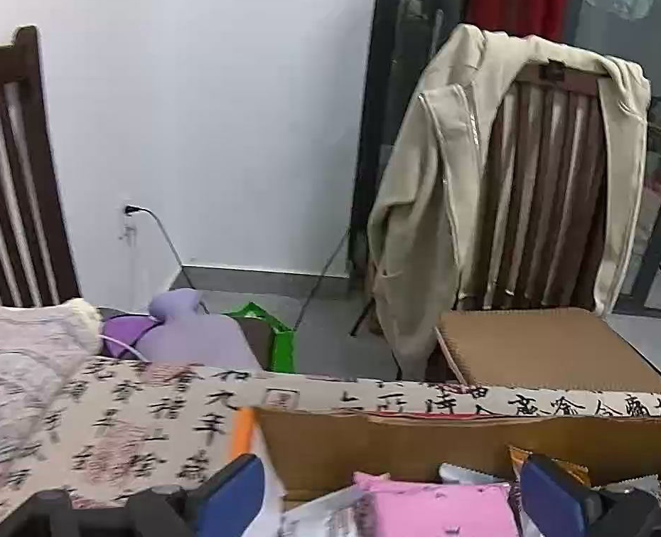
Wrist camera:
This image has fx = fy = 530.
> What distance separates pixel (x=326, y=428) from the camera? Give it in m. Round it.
0.24 metres
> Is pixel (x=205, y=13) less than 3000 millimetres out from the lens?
yep
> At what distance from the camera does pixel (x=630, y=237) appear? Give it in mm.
986 millimetres
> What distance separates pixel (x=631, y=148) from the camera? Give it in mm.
907 millimetres
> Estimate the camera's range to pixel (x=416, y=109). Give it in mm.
880 millimetres
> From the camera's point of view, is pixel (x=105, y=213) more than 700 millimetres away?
yep
